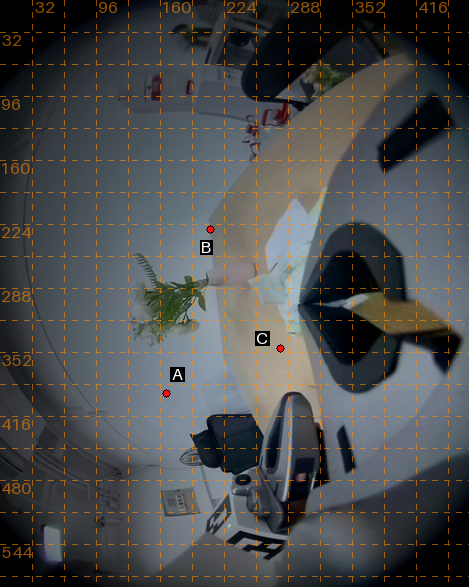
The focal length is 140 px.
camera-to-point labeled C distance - 30 cm.
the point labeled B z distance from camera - 75 cm.
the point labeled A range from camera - 94 cm.
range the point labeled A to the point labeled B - 126 cm.
